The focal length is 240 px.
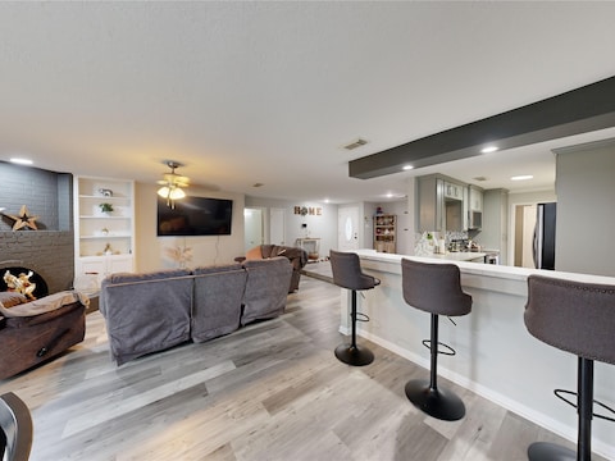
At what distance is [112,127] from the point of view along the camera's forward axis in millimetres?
2208

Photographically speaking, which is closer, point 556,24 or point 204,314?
point 556,24

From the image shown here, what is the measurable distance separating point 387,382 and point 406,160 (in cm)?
217

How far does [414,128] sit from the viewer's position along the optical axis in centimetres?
224

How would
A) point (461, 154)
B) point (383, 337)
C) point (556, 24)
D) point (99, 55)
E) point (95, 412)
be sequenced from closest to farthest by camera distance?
1. point (556, 24)
2. point (99, 55)
3. point (95, 412)
4. point (461, 154)
5. point (383, 337)

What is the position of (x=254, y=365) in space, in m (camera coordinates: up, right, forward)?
(-1.31, -0.51, 2.36)

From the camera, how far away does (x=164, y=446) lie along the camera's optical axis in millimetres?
1514

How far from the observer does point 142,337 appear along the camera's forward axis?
2.45m

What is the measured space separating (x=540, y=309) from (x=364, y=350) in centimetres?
164

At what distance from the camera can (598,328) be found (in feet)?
3.64

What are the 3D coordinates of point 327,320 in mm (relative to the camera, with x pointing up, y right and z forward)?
(-1257, 277, 3400)

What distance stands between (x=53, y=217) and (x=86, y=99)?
3628mm

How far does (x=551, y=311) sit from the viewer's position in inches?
48.8

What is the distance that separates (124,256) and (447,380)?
219 inches

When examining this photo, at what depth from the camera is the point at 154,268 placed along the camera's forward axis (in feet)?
17.6

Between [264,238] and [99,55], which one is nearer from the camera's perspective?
[99,55]

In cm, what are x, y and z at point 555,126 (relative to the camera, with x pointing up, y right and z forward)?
(71, 169, 167)

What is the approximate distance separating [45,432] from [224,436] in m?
1.18

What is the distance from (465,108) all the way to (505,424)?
2.27 m

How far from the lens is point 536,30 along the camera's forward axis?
1103 mm

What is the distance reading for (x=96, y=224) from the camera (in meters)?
4.65

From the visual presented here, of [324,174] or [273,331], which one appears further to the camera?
[324,174]

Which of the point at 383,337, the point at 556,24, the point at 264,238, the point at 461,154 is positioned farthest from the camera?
the point at 264,238
